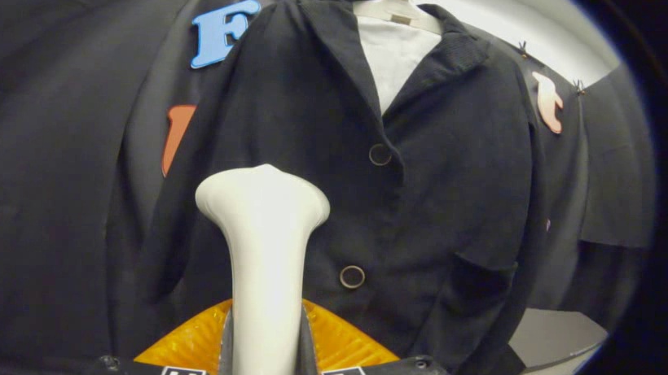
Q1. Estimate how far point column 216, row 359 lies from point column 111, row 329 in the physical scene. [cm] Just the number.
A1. 86.5

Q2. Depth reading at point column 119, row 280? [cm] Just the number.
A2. 54.6

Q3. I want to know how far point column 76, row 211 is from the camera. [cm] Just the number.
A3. 42.3

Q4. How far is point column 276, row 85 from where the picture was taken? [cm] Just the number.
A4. 23.7

